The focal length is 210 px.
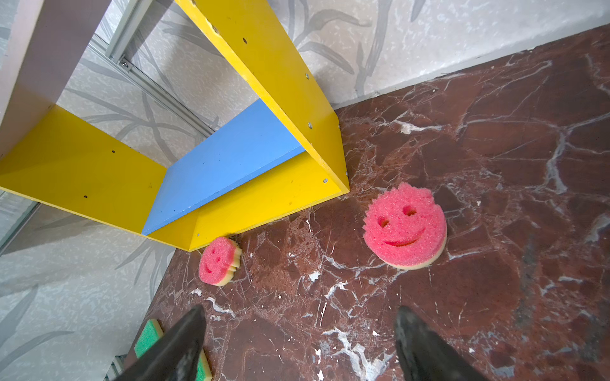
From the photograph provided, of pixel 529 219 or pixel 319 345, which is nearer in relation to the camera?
pixel 529 219

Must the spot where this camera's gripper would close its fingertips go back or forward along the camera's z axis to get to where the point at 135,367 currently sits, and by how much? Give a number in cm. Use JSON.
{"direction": "back", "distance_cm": 3.2}

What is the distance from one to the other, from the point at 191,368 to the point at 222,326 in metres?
0.418

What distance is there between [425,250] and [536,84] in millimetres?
272

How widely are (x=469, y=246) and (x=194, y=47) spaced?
0.686 meters

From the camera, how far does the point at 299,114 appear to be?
30.0 cm

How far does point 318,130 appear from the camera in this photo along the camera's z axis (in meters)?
0.349

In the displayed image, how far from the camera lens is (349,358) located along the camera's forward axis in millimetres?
283

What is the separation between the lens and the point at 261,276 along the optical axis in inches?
17.13

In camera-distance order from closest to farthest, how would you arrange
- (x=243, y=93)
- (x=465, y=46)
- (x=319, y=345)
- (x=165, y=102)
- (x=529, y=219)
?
1. (x=529, y=219)
2. (x=319, y=345)
3. (x=465, y=46)
4. (x=243, y=93)
5. (x=165, y=102)

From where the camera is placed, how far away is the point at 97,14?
34.1 centimetres

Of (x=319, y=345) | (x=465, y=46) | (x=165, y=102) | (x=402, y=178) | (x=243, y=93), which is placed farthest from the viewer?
(x=165, y=102)

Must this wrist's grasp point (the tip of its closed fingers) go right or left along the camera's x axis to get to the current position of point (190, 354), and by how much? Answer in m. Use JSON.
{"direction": "left", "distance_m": 0.039}

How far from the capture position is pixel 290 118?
26.9 cm

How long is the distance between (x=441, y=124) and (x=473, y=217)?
0.514 ft

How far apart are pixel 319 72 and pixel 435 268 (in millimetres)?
443

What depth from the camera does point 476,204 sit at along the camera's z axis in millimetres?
275

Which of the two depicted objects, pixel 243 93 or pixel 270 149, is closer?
pixel 270 149

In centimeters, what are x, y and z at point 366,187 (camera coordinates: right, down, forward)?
(12.3, -0.7, 38.2)

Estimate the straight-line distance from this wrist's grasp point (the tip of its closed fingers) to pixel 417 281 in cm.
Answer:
24.6

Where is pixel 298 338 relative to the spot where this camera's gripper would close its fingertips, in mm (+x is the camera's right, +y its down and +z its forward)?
(4, 163, 240)

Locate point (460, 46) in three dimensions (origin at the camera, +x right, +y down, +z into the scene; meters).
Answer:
(0.290, -0.243, 0.381)

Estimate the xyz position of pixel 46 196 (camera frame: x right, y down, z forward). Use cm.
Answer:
(-49.4, 0.7, 42.3)

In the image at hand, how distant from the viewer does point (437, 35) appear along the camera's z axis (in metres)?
0.378

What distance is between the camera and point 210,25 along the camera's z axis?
7.51 inches

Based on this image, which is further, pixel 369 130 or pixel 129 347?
pixel 129 347

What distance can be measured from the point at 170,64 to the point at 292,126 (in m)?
0.560
